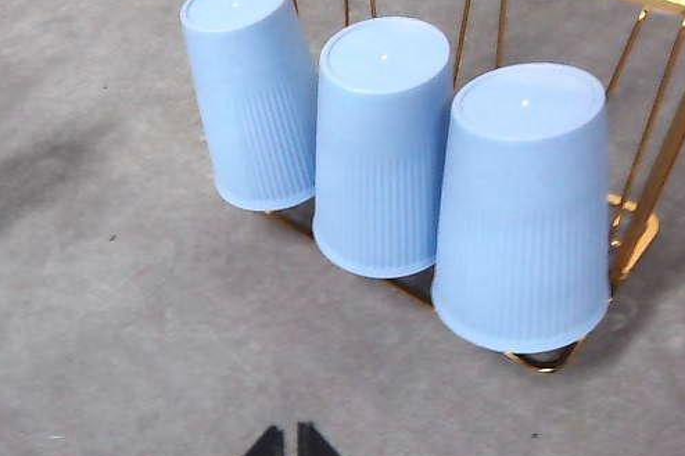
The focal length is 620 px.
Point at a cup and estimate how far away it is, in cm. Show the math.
Location: (520, 283)
Edge pixels: (520, 64), (520, 352)
Size in the image = 352 - 64 = 288 px
Physical size ≈ 12.7 cm
Depth = focal length × physical size / size in the image = 620 × 12.7 / 288 = 27.3 cm
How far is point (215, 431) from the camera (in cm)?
34.8
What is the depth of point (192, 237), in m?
0.434
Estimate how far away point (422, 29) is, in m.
0.272
